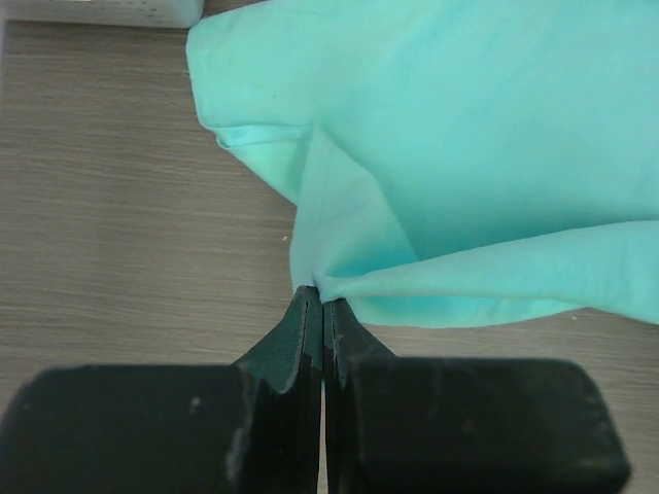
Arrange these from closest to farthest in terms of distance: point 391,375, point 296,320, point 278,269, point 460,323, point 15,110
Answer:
point 391,375 < point 296,320 < point 460,323 < point 278,269 < point 15,110

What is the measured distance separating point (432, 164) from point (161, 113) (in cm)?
23.4

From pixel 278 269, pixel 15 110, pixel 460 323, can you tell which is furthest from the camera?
pixel 15 110

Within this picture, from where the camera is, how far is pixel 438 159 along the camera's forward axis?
0.326m

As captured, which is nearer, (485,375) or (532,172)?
(485,375)

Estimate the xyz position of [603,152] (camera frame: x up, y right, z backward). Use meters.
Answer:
(0.076, 0.214, -0.314)

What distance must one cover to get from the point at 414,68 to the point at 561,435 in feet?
1.120

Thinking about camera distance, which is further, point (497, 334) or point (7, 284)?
point (7, 284)

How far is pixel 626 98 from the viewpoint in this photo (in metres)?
0.313

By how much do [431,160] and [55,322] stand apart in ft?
1.132

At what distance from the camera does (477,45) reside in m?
0.323

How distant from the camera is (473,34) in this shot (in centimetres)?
32.3

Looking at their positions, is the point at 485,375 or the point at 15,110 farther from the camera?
the point at 15,110

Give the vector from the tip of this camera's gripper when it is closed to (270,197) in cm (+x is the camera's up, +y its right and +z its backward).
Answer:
(6.1, -4.6, -18.5)

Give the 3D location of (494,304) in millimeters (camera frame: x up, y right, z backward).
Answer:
(-41, 122, -300)

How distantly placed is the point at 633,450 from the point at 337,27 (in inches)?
15.98

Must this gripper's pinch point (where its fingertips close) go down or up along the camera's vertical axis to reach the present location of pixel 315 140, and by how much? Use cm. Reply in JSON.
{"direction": "up", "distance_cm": 10.7}

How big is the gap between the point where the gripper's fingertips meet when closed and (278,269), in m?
0.186

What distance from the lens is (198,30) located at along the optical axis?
1.096 feet

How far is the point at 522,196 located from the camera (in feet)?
1.045

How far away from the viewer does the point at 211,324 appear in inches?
13.09

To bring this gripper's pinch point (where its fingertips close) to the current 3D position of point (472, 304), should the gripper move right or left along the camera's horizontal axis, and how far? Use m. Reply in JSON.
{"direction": "right", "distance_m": 0.109}

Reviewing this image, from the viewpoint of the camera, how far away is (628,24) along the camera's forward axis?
0.314 meters

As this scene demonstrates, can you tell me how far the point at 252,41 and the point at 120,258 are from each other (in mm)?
213

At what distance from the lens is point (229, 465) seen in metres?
0.029

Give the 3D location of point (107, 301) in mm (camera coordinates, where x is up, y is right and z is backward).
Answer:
(-44, -189, -340)

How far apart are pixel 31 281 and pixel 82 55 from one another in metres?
0.203
